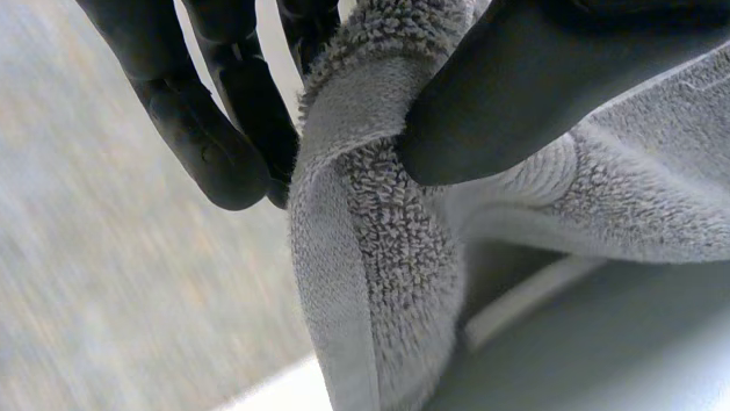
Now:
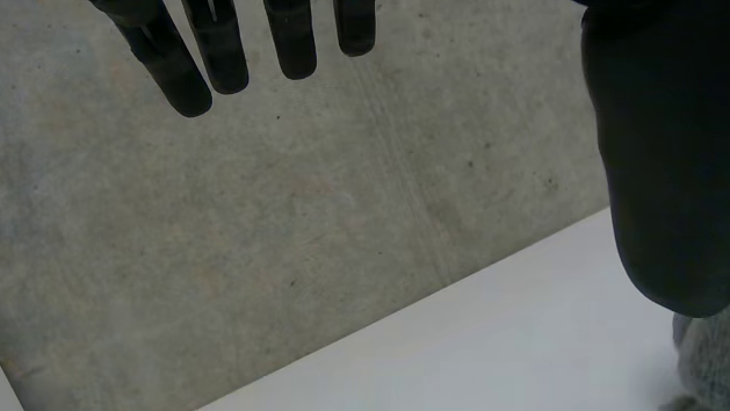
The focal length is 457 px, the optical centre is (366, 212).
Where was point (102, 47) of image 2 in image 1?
[52, 19]
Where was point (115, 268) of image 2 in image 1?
[83, 277]
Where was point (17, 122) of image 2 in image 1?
out of view
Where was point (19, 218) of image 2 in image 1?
out of view
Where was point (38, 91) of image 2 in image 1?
out of view
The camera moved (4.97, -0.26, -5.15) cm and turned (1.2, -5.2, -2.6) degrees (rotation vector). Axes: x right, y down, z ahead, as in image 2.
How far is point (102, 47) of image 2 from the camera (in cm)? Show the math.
In image 1: (52, 19)
Lens distortion: small
Without the rotation = (52, 19) rotated by (-1.2, 5.2, 2.6) degrees = (120, 28)
Parallax in y = 28 - 47 = -19 px
Pixels from centre = 28 - 212 = -184 px
Depth = (focal length · move down - pixels from centre · move ahead) / parallax = (457 · (-0.26) - (-184) · (-5.15)) / (-19) = (-118.82 - 947.6) / (-19) = -1066.42 / (-19) = 56.1 cm
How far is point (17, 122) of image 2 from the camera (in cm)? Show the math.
In image 1: out of view, so can't triangulate
Estimated depth ≈ 55.5 cm
